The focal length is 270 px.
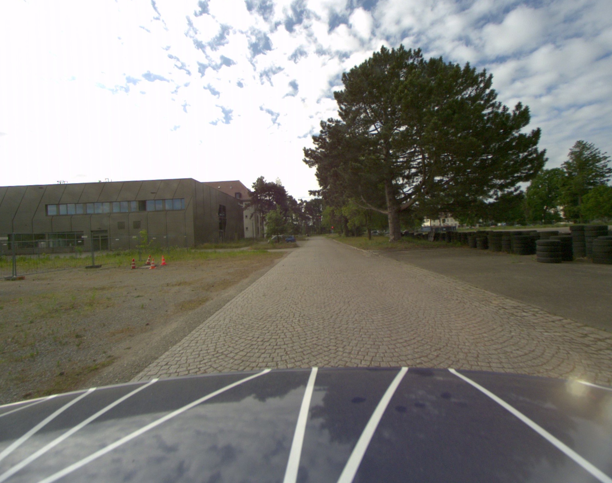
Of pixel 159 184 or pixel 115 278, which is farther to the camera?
pixel 159 184

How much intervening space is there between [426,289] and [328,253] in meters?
14.8

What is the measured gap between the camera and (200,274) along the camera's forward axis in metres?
12.3

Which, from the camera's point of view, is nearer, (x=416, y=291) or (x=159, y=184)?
(x=416, y=291)

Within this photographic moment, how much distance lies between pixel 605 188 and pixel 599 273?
100396 millimetres

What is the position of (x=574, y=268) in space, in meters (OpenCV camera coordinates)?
(9.51, 0.97, 9.09)

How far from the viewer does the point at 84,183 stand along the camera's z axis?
39.0m

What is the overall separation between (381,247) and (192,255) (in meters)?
16.4

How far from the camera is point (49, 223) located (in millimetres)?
39444

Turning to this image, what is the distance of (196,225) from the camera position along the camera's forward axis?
39.5m

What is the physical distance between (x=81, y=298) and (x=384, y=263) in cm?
1228

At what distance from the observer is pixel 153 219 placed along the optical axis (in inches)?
1529

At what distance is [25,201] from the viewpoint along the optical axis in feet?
129

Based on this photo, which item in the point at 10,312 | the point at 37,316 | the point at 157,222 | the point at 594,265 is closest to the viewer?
the point at 37,316

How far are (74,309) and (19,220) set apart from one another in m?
48.3

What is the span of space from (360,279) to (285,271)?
3805mm

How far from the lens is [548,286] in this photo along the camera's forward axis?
6909mm

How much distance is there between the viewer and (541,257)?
30.8 feet

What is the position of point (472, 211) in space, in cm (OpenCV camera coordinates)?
(1531, -276, 2376)

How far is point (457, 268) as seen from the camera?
1053cm

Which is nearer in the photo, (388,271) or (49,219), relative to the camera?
(388,271)

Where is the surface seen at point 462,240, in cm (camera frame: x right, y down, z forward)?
(1345, -6, 2233)

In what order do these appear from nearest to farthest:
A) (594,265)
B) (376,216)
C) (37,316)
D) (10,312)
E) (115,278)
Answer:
(37,316) < (10,312) < (594,265) < (115,278) < (376,216)
